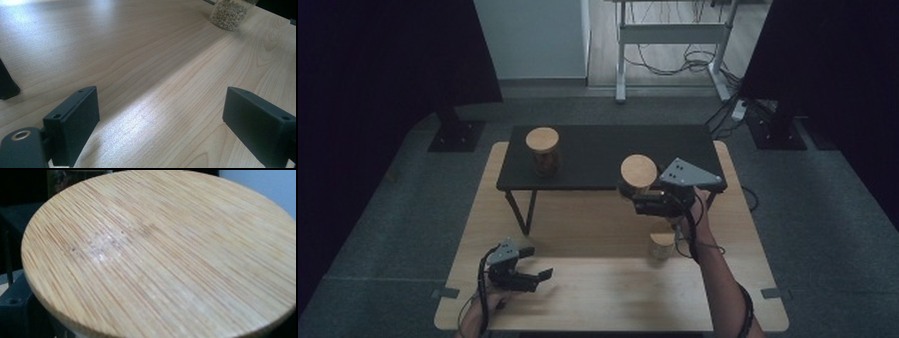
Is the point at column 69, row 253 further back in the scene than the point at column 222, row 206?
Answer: no
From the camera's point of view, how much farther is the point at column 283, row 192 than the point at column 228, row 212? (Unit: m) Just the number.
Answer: 1.497
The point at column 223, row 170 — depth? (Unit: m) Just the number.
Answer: 1.783
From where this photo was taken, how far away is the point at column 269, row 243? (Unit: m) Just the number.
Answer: 0.074
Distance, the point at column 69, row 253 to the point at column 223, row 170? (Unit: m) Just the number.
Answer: 1.876
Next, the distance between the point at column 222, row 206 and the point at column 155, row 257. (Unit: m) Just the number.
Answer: 0.034
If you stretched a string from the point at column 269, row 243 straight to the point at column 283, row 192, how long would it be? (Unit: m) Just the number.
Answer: 1.723
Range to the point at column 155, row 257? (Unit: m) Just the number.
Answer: 0.068
